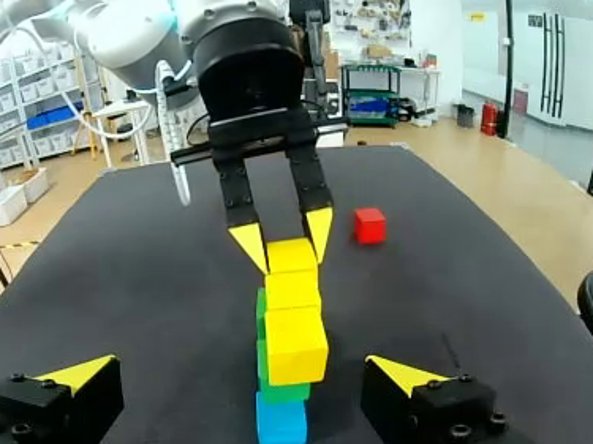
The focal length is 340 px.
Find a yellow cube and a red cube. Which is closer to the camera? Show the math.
Yellow cube: at (294, 331), depth ~ 16.6 cm
Red cube: at (367, 223), depth ~ 36.8 cm
Depths: 16.6 < 36.8
Answer: yellow cube
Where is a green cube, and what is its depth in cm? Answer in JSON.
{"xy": [272, 394], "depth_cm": 18.7}
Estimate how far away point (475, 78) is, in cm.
355.5
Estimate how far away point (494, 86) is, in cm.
324.3
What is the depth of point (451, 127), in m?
3.595
